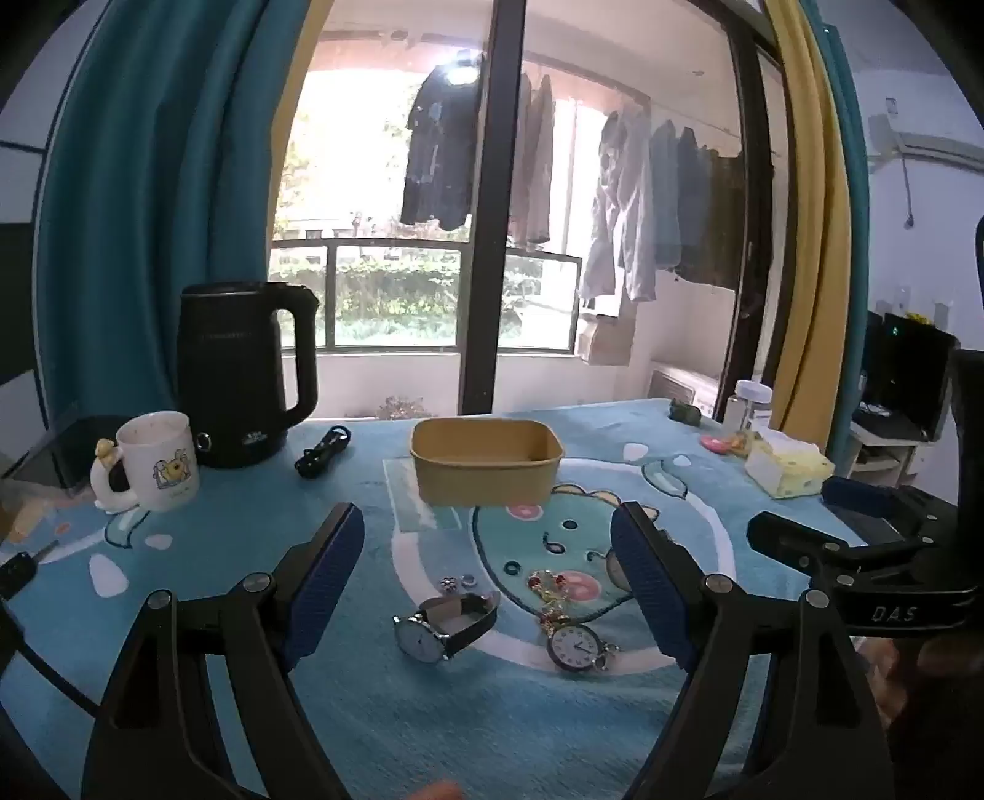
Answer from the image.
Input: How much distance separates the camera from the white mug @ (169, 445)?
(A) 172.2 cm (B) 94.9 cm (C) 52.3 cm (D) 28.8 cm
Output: (D)
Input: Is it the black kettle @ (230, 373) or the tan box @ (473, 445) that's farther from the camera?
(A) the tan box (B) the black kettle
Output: (A)
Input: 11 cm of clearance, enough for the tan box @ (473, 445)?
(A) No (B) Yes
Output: (A)
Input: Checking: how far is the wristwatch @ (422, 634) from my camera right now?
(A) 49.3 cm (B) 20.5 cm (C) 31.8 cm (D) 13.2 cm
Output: (B)
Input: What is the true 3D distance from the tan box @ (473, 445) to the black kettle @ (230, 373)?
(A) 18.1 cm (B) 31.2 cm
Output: (B)
